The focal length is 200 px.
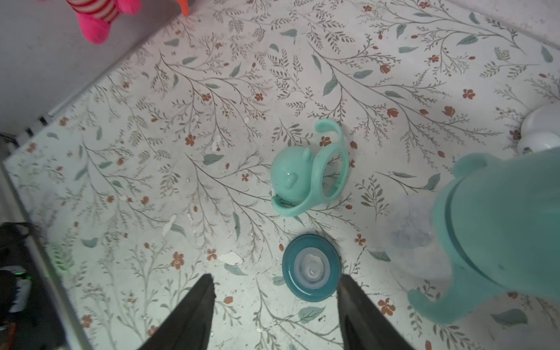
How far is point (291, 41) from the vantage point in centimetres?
35.7

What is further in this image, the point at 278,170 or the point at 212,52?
the point at 212,52

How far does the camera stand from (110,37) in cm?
38.1

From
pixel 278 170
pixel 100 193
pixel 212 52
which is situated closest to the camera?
pixel 278 170

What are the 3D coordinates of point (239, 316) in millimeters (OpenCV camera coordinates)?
(-48, 156, 242)

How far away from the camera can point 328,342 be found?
228mm

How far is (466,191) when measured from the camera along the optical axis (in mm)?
125

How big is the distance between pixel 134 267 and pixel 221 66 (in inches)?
12.58

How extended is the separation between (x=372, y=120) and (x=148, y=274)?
36.5 cm

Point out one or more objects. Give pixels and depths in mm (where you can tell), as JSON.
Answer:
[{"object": "mint handle ring", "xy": [291, 211]}, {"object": "mint bottle", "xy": [506, 233], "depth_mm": 102}, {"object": "mint cap", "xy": [289, 178], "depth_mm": 237}, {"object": "teal collar", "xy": [310, 267], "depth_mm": 221}]

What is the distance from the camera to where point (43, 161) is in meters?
0.33

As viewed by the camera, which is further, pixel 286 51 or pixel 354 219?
pixel 286 51

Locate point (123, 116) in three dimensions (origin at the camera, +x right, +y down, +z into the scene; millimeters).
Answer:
(-272, -94, 345)

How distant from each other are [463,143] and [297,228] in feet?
0.80

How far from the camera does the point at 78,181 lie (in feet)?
1.03

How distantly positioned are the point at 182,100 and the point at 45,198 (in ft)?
0.84

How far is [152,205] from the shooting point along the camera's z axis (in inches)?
11.51

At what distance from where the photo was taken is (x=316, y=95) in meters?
0.32
